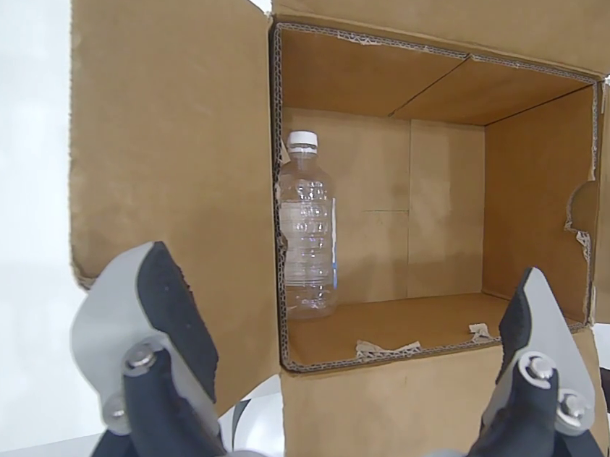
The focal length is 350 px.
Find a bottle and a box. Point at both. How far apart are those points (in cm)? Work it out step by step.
Bottle: pixel (308, 199), depth ≈ 33.3 cm
Box: pixel (450, 21), depth ≈ 23.8 cm
Difference across the image ≈ 15.7 cm
Depth difference = 33.3 - 23.8 = 9.5 cm
Total distance = sqrt(difference across the image^2 + depth difference^2) = sqrt(15.7^2 + 9.5^2) = 18.4 cm
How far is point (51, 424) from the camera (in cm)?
32.3
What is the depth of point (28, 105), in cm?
29.7
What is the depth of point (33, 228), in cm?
30.7
